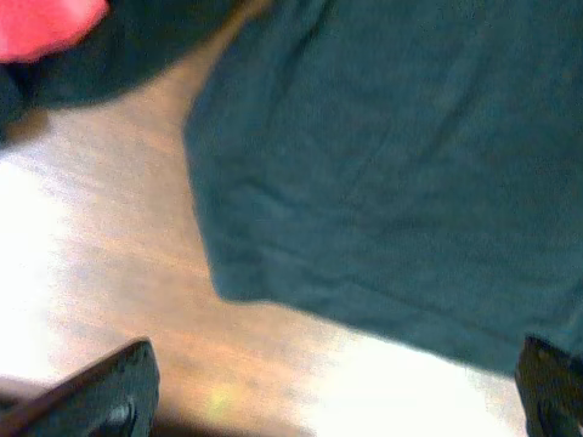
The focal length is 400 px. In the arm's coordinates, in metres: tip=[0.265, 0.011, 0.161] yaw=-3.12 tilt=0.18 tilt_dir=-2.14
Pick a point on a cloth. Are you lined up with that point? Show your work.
Cloth: at (458, 152)
Spot straight below the gripper: (312, 192)
Gap right in the image ≈ 0.096 m
Gap up in the image ≈ 0.026 m
Image right, in the arm's axes = (cos(yaw), sin(yaw)) = (cos(-3.12), sin(-3.12)) = (-1.000, -0.022)
Image up, in the arm's axes = (-sin(yaw), cos(yaw)) = (0.022, -1.000)
Move = gap right × image right + gap up × image up = 0.096 × (-1.000, -0.022) + 0.026 × (0.022, -1.000) = (-0.095, -0.028) m
Goal = tip + move = (0.265, 0.011) + (-0.095, -0.028) = (0.170, -0.017) m
Distance to move = √((-0.095)² + (-0.028)²) = 0.099 m
Lined up (within 0.02 m)? 0.099 ≥ 0.02, so no
